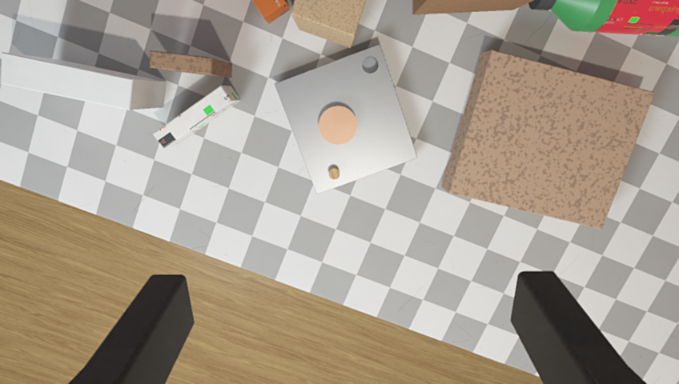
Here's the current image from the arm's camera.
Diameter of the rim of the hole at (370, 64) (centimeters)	1.5
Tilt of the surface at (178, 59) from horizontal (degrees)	0
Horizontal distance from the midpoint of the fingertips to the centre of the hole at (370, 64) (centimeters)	8.5
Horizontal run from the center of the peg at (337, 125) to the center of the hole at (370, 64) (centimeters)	6.2
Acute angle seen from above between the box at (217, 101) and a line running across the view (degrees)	34
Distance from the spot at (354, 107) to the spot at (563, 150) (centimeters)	19.5
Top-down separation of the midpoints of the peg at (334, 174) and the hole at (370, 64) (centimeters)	10.5
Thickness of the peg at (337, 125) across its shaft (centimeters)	3.5
